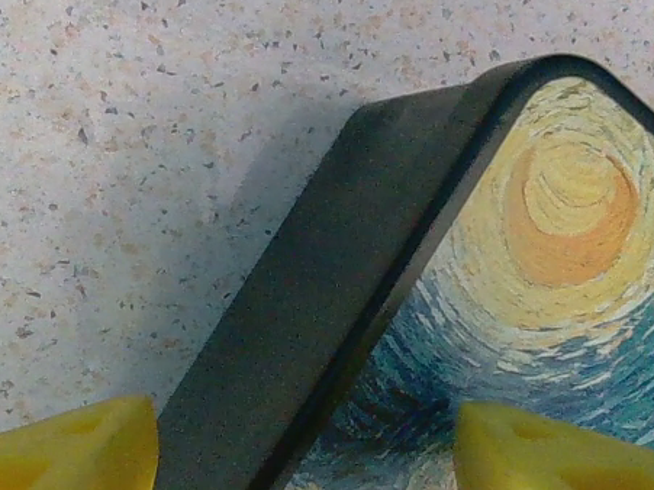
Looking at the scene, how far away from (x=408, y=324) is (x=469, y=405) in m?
0.015

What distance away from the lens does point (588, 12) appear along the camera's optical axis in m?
0.187

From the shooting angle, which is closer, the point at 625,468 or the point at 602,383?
the point at 625,468

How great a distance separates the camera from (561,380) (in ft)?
0.336

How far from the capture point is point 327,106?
16.8cm

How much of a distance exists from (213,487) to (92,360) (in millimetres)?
78

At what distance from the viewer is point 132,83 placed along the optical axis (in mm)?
151

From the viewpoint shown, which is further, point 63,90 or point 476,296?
point 63,90

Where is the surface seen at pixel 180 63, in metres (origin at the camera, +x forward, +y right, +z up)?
(0.154, -0.041, 0.051)

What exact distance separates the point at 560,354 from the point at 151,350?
114 mm

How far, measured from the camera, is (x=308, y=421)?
89 mm

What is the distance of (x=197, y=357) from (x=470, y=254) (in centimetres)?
10.3

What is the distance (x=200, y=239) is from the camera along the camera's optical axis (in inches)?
6.47

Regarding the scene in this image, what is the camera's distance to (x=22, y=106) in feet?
0.473

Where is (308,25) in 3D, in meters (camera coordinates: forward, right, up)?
(0.162, -0.006, 0.064)

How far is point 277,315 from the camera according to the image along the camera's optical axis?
0.126 meters

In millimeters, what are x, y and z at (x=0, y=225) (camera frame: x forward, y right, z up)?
(148, -89, 5)

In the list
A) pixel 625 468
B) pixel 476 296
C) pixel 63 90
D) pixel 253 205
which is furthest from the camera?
pixel 253 205

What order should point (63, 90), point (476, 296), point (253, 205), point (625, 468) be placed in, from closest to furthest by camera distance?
point (625, 468)
point (476, 296)
point (63, 90)
point (253, 205)

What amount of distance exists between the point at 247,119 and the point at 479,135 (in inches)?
3.47

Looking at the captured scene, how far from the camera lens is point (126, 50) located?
0.149m

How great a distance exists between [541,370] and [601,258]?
0.87 inches

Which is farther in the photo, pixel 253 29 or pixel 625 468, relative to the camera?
pixel 253 29
